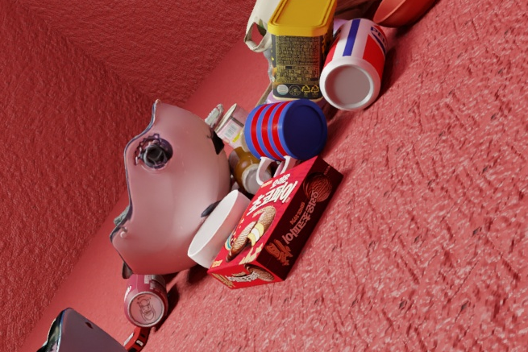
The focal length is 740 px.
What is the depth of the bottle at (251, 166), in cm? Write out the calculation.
Opposite edges: (228, 157), (272, 176)
Actual size ≈ 6.9 cm
Apparent size = √((272 − 228)² + (176 − 157)²) = 48 px
Depth = focal length × actual size ÷ apparent size = 740 × 6.9 ÷ 48 = 106.4 cm
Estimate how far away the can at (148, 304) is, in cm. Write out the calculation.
Opposite edges: (145, 274), (145, 328)
Actual size ≈ 8.0 cm
Apparent size = 328 − 274 = 54 px
Depth = focal length × actual size ÷ apparent size = 740 × 8.0 ÷ 54 = 109.6 cm
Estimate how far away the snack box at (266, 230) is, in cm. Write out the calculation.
Opposite edges: (318, 156), (235, 288)
Actual size ≈ 17.3 cm
Apparent size = √((318 − 235)² + (288 − 156)²) = 156 px
Depth = focal length × actual size ÷ apparent size = 740 × 17.3 ÷ 156 = 82.1 cm
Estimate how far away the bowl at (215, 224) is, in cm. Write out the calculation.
Opposite edges: (239, 191), (194, 262)
Actual size ≈ 10.6 cm
Apparent size = √((239 − 194)² + (262 − 191)²) = 84 px
Depth = focal length × actual size ÷ apparent size = 740 × 10.6 ÷ 84 = 93.4 cm
